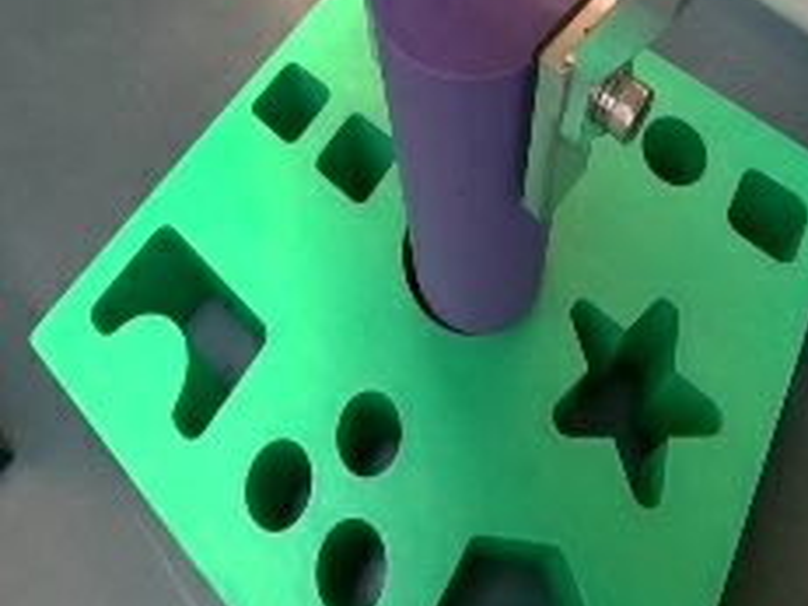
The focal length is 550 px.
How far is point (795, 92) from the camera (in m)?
0.304
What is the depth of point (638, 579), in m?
0.167
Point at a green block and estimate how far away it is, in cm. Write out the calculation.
Location: (341, 436)
Endpoints: (111, 246), (764, 458)
Size in pixels = √((764 − 111)² + (458 − 246)²) = 687 px
True size ≈ 24.9 cm
Depth = focal length × true size / size in pixels = 550 × 24.9 / 687 = 19.9 cm
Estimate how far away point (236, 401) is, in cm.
19.2
